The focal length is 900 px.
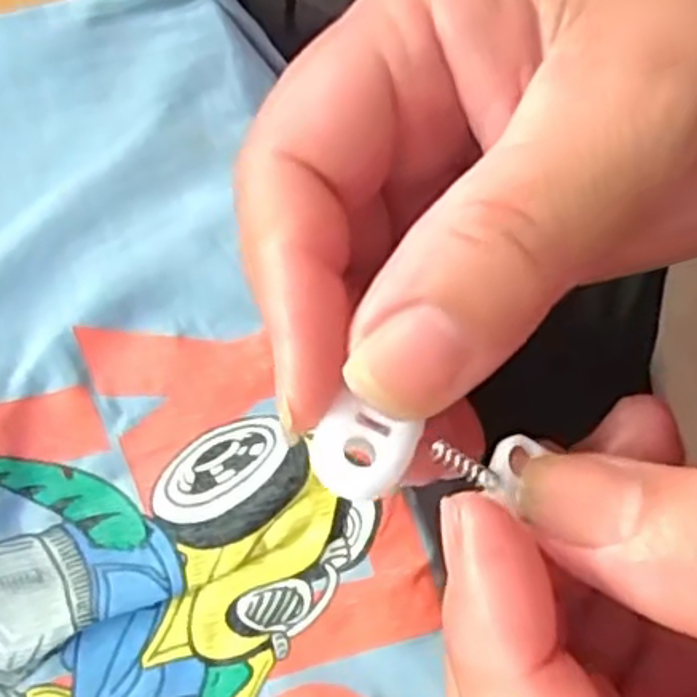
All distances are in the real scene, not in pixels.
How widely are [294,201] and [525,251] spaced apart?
0.116ft

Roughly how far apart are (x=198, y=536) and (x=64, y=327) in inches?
2.56

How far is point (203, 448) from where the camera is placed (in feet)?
0.742

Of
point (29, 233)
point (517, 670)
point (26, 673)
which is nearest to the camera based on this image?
point (517, 670)

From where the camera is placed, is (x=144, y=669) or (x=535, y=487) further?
(x=144, y=669)

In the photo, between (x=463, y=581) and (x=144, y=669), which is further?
(x=144, y=669)

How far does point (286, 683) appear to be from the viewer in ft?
0.693

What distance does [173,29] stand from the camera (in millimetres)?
257

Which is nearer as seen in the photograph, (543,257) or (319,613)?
(543,257)

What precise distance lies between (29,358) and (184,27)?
0.102 m

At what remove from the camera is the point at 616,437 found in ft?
0.496

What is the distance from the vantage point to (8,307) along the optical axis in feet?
0.768

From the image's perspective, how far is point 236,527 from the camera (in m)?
0.219

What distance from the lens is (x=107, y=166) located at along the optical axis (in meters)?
0.244

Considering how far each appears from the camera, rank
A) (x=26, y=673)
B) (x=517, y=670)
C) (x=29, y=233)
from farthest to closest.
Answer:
(x=29, y=233) → (x=26, y=673) → (x=517, y=670)

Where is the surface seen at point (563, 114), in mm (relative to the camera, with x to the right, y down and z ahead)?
(31, -33, 134)

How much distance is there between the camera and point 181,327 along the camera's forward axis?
23.5 centimetres

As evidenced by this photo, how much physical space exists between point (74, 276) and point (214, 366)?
0.146 feet

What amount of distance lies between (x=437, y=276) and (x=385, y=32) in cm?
4.1

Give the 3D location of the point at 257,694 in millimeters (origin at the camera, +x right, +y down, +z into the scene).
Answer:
(-22, 83, 211)

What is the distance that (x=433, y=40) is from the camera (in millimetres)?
145

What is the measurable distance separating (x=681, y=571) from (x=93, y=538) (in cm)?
14.8

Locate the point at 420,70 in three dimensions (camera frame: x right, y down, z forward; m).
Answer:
(0.011, -0.043, 0.146)
